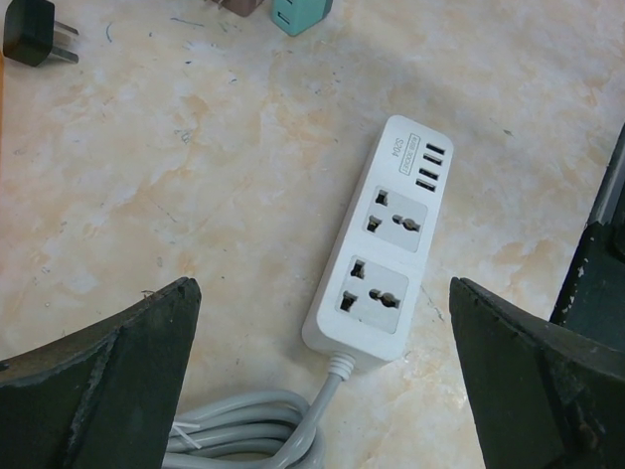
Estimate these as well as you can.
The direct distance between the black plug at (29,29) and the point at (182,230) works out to 14.8 centimetres.
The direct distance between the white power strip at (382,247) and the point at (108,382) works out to 17.1 centimetres.
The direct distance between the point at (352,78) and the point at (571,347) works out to 28.1 centimetres.
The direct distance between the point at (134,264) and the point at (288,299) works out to 8.9 centimetres.
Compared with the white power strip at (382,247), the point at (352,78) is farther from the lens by 9.1 centimetres.
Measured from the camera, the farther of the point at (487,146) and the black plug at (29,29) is the point at (487,146).
